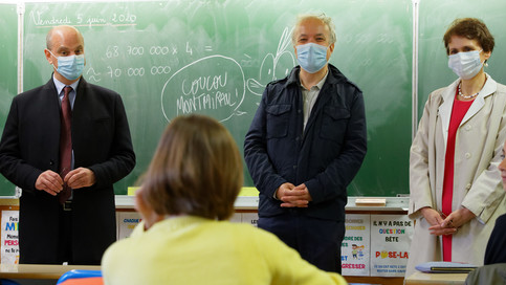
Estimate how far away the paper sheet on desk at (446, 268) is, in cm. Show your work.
Edges: (414, 267), (477, 267)
Physical size ≈ 24.1 cm
Size in the image = 477 - 414 = 63 px
Focal length ≈ 750 px
Depth = focal length × physical size / size in the image = 750 × 24.1 / 63 = 286.9 cm
